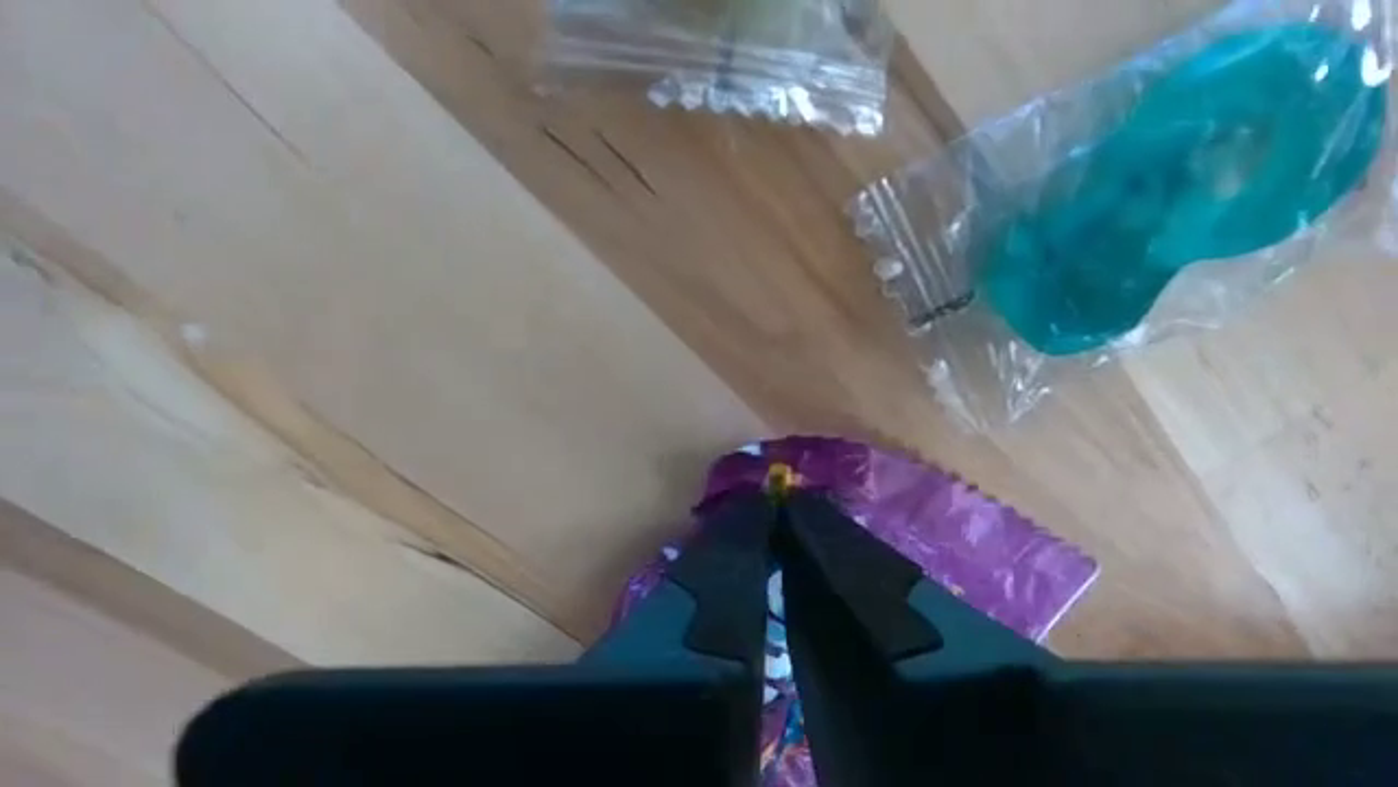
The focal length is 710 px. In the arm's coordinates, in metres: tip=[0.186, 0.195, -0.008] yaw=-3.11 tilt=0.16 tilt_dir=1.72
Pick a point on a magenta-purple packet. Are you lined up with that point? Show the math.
Magenta-purple packet: at (962, 551)
Spot straight below the gripper: (779, 507)
Offset right in the picture: about 0.027 m
Offset up in the picture: about -0.004 m
Picture right, in the arm's axes = (cos(yaw), sin(yaw)) = (cos(-3.11), sin(-3.11)) = (-1.000, -0.032)
Picture up, in the arm's axes = (-sin(yaw), cos(yaw)) = (0.032, -1.000)
Move = offset right * picture right + offset up * picture up = 0.027 * (-1.000, -0.032) + (-0.004) * (0.032, -1.000) = (-0.027, 0.003) m
Goal = tip + move = (0.186, 0.195) + (-0.027, 0.003) = (0.159, 0.198) m
Length of the move = sqrt((-0.027)^2 + 0.003^2) = 0.027 m
Lined up (within 0.02 m)? 0.027 >= 0.02, so no
